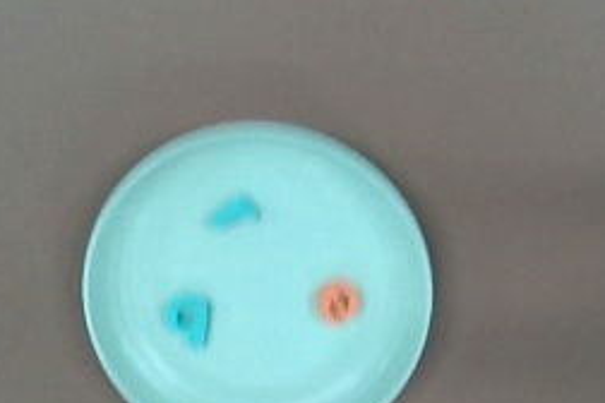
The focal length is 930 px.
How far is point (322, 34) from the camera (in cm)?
51.5
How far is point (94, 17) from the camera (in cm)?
51.1
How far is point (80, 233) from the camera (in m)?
0.55
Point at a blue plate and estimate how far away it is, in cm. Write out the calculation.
Pixel: (260, 269)
Endpoints: (85, 291), (430, 291)
Size in the image = 430 - 85 = 345 px
Physical size ~ 19.8 cm
Distance = focal length * physical size / size in the image = 930 * 19.8 / 345 = 53.4 cm
